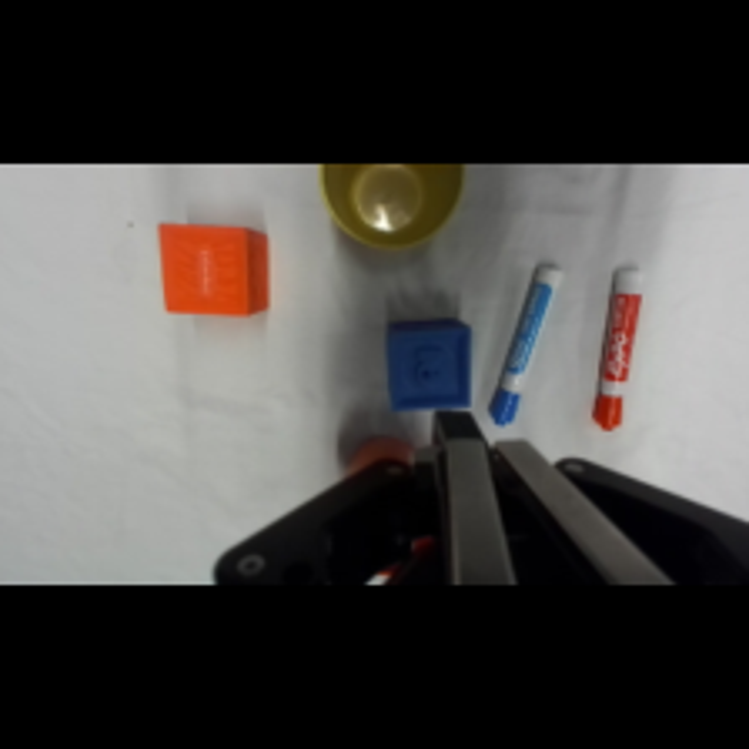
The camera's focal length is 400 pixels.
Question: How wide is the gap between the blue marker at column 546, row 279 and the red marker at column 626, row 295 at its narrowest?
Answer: 44 millimetres

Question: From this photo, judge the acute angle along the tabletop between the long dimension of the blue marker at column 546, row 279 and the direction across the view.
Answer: 77 deg

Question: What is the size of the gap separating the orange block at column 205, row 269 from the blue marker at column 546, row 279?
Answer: 189 millimetres

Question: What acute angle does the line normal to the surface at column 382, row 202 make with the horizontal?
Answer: 88 deg

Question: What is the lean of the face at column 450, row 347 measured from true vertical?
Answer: 87 deg

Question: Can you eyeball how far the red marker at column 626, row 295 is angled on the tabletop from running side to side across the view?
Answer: 89 deg

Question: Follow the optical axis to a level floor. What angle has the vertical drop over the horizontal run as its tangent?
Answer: 77 deg

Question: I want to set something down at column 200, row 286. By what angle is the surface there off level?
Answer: 3 deg

